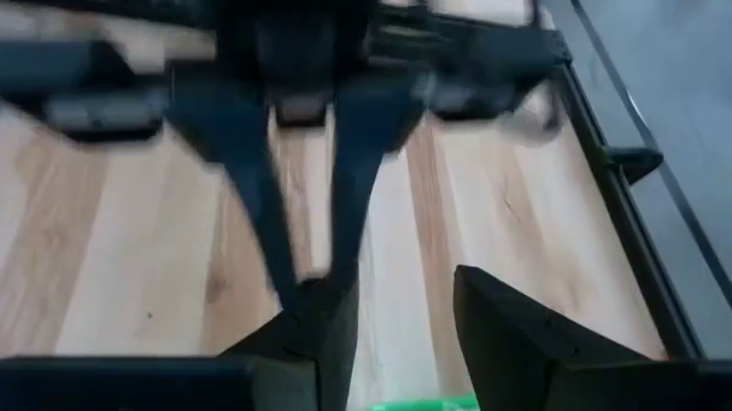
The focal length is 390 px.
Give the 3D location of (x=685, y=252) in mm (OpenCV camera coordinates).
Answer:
(1366, 201, 1648)

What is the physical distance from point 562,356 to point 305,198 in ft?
1.01

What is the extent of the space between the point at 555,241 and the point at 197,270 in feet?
1.09

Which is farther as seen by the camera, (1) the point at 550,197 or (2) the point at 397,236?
(1) the point at 550,197

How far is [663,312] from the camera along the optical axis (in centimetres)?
36.1

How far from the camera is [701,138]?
2.12m

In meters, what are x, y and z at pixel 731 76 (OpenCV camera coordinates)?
(2.393, -0.845, 2.542)

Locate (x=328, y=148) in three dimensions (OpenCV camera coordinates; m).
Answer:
(-0.036, -0.055, 0.386)

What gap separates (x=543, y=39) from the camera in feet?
0.43

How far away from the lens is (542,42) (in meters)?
0.13

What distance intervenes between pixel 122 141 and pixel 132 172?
0.20 m

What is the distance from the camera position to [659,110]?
7.101ft

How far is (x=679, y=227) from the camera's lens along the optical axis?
1719mm

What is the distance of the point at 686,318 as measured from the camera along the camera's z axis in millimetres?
356

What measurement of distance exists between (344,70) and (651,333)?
0.39 metres

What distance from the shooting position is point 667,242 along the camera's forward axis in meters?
1.65

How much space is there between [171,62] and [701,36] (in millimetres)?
3755

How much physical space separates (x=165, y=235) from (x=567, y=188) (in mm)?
403

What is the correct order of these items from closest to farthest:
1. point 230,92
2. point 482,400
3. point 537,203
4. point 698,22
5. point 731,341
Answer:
point 482,400 < point 230,92 < point 537,203 < point 731,341 < point 698,22

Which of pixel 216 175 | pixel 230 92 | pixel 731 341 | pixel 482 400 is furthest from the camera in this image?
pixel 731 341

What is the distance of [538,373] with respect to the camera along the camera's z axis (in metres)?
0.06

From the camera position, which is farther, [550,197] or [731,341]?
[731,341]

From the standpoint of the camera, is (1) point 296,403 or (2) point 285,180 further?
(2) point 285,180
